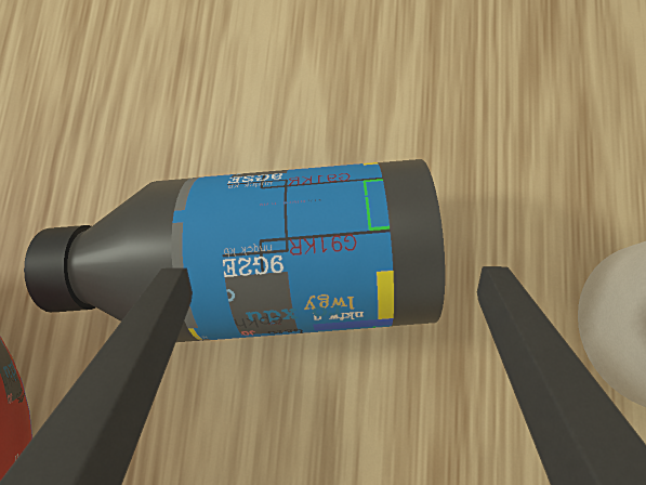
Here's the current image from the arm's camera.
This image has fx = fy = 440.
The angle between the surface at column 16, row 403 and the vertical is 18°.
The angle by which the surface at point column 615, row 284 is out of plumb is 3°.
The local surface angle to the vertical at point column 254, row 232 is 85°.
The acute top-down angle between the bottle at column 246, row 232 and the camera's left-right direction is 4°.
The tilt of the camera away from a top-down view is 10°.
